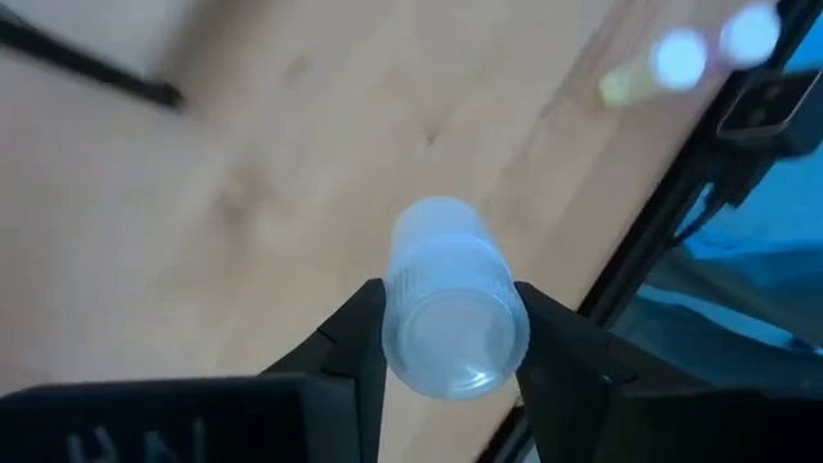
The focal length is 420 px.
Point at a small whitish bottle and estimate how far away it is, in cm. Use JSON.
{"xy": [449, 315], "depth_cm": 8.4}
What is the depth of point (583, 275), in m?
0.280
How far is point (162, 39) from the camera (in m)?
0.228
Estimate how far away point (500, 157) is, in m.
0.262
